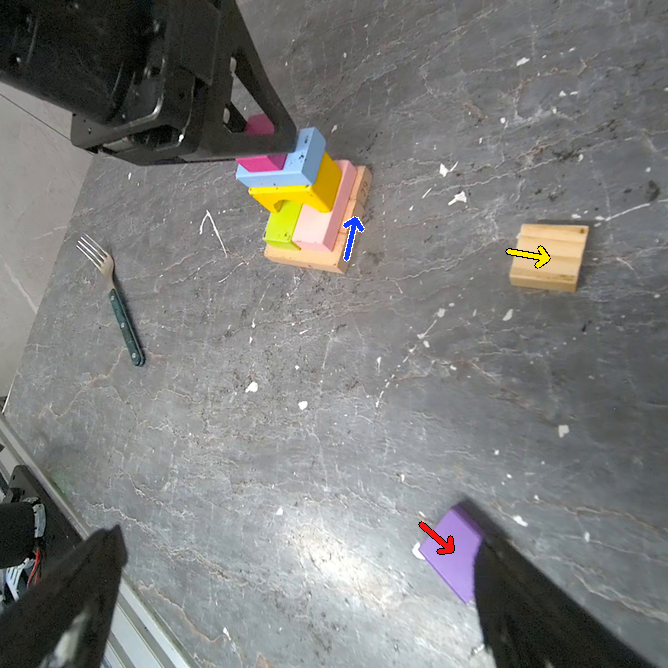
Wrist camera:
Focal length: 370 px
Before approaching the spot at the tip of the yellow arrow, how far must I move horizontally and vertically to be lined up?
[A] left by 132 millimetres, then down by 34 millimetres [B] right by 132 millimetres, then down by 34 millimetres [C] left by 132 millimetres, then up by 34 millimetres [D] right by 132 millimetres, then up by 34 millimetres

[D] right by 132 millimetres, then up by 34 millimetres

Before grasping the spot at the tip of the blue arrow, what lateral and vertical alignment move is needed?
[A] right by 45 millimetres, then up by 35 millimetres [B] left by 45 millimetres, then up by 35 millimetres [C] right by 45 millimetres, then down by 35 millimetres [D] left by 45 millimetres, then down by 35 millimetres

[A] right by 45 millimetres, then up by 35 millimetres

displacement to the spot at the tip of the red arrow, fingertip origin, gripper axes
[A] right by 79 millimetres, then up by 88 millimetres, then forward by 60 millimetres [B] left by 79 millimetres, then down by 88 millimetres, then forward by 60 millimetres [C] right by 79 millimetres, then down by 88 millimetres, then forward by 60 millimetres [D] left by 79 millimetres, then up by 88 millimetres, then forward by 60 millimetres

[C] right by 79 millimetres, then down by 88 millimetres, then forward by 60 millimetres

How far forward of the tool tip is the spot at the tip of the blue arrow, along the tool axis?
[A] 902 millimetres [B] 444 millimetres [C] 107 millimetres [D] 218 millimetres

[D] 218 millimetres

